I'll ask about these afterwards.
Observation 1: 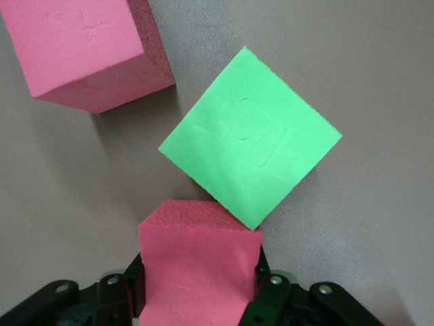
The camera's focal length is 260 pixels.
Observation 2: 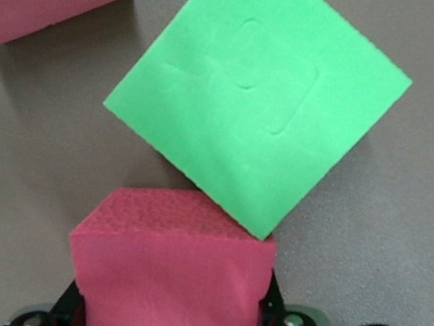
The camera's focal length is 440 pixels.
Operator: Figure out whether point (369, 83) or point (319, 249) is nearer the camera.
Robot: point (369, 83)
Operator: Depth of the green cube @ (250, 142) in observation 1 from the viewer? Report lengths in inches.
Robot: 4.7
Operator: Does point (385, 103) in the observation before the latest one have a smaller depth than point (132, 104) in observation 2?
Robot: no
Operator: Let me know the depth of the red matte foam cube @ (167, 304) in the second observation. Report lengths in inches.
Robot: 5.1
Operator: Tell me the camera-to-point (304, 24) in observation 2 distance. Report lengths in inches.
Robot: 4.5
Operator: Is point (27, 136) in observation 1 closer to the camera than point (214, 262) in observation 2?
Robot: no
